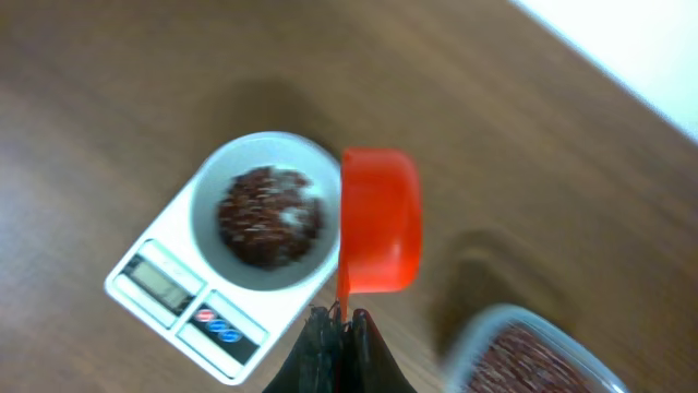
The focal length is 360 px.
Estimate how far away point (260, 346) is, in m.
0.322
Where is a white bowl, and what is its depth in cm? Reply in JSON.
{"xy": [281, 151], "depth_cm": 29.7}
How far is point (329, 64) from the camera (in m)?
0.384
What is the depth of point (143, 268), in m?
0.318
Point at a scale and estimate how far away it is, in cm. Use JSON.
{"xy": [221, 306], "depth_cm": 32.1}
